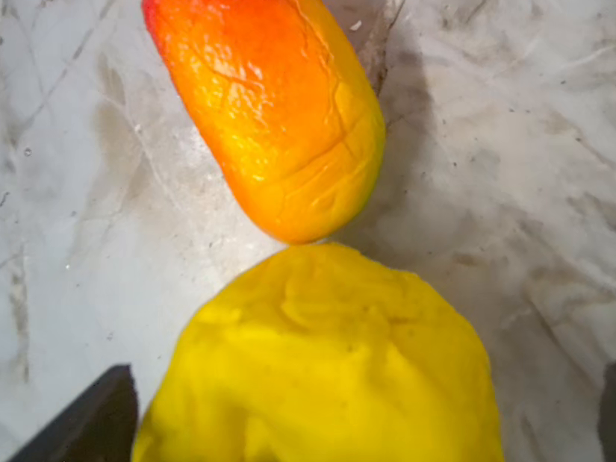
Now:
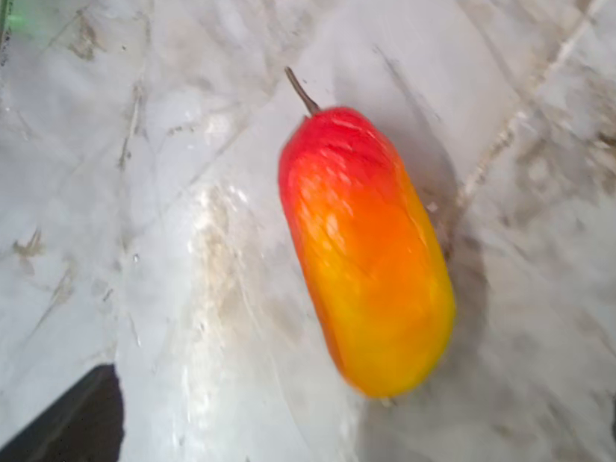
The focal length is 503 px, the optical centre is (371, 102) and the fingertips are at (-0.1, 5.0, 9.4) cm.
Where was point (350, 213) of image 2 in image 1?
[220, 18]
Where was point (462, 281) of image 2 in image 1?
[401, 103]
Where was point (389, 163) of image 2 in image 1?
out of view
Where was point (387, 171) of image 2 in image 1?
out of view
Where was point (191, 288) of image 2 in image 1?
[94, 173]
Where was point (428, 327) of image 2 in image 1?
[344, 145]
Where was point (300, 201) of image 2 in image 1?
[161, 19]
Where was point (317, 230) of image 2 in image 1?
[185, 49]
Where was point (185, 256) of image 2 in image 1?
[81, 139]
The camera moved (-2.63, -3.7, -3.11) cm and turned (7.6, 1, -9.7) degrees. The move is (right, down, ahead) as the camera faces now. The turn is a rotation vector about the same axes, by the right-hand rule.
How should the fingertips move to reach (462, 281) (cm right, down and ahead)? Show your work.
In image 1: (401, 103)
Lens distortion: small, but non-square pixels can throw off triangulation
Depth ≈ 17.1 cm
Right of the camera ≈ 3.1 cm
Down from the camera ≈ 5.7 cm
From the fingertips = (right, down, depth) - fingertips = (3.1, 5.7, 17.1) - (-0.1, 5.0, 9.4) = (3.2, 0.7, 7.7) cm
If I closed now, would that point be between the fingertips? no
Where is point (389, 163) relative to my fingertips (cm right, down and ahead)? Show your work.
In image 1: out of view, so can't triangulate
Depth ≈ 14.9 cm
Right of the camera = (x - centre x) × depth / focal length = (389 - 371) × 14.9 / 503 = 0.5 cm
Down from the camera = (y - centre y) × depth / focal length = (163 - 102) × 14.9 / 503 = 1.8 cm
From the fingertips = (right, down, depth) - fingertips = (0.5, 1.8, 14.9) - (-0.1, 5.0, 9.4) = (0.6, -3.2, 5.5) cm
If I closed now, would that point be between the fingertips? no
